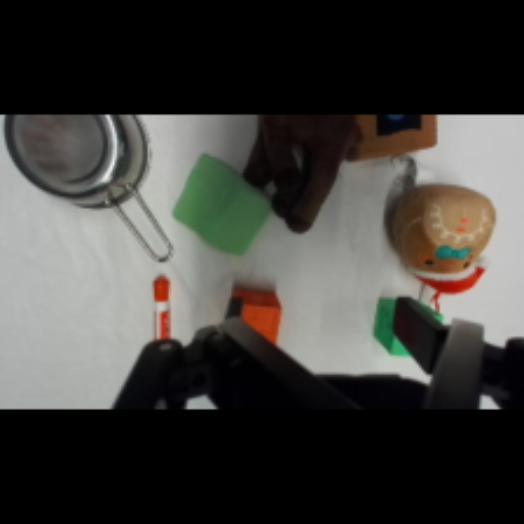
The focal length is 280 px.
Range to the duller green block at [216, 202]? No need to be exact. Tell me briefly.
Roughly 12 inches.
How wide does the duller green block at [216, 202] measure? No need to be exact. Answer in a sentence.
It measures about 4 inches.
